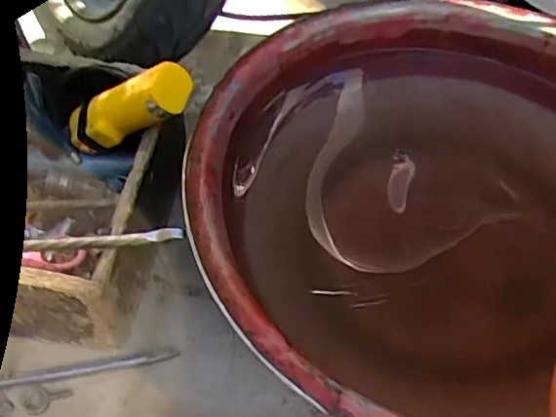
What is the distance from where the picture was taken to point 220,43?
2.250 ft

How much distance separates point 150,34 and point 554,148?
399mm

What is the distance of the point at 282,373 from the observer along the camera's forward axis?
0.328 meters

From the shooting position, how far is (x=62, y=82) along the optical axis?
0.523 m

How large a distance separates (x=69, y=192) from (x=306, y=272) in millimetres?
216

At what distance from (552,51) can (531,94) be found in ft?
0.134

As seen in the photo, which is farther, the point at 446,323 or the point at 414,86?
the point at 414,86

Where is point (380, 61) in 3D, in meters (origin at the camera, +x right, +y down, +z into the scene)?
(0.095, -0.135, 0.547)

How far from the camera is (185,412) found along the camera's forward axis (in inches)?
17.26

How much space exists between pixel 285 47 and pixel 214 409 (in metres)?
0.294

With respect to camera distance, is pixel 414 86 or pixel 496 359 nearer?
pixel 496 359

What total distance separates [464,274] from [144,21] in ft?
1.111

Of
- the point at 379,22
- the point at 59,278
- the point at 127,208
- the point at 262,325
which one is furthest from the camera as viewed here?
the point at 379,22

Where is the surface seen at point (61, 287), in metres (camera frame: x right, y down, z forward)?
(-0.142, 0.052, 0.390)

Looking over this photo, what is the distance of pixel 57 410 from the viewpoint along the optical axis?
436 millimetres

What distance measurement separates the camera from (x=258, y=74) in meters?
0.480

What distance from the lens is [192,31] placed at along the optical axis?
1.658 feet

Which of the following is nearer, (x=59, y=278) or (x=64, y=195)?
(x=59, y=278)

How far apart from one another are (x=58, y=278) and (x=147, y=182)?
0.109 metres

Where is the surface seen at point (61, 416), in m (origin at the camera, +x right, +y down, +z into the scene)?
(-0.158, 0.152, 0.434)

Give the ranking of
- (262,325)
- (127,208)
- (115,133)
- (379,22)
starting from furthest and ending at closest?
(379,22), (115,133), (127,208), (262,325)

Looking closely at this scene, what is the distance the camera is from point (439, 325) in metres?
0.454

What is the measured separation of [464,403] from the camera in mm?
421
